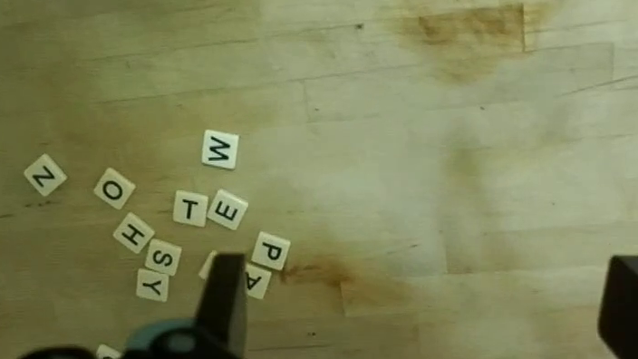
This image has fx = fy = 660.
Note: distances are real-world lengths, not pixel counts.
Can you measure the point at [46, 100] to the point at [279, 172]?
It's about 13.5cm.
I'd like to know the distance between the point at [264, 257] and the point at [319, 325].
Straight line: 5.3cm.
Does the point at [319, 325] lie beyond 29cm of the camera? Reply YES or NO.
YES
Please give distance of the point at [324, 169] from the point at [252, 23].
I get 8.5cm.
